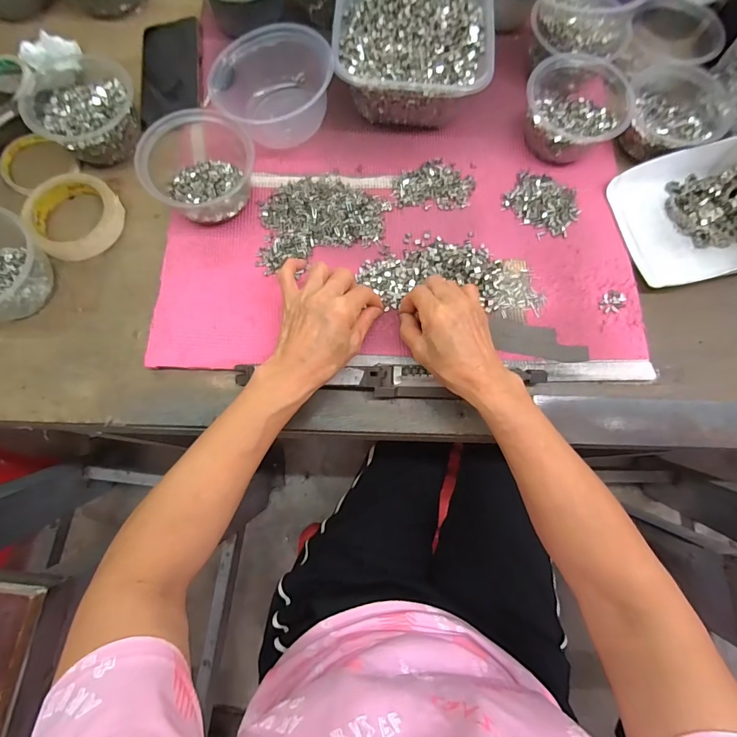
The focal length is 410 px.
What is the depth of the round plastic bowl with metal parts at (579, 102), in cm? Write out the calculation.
Endpoints: (574, 53), (574, 162)
Real size ~ 12.6 cm
Size in the image = 162 - 53 = 109 px
Distance from the camera = focal length * real size / size in the image = 410 * 12.6 / 109 = 47.4 cm
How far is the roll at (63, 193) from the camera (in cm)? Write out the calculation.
Endpoints: (21, 216), (126, 216)
Real size ~ 11.6 cm
Size in the image = 126 - 21 = 105 px
Distance from the camera = focal length * real size / size in the image = 410 * 11.6 / 105 = 45.3 cm
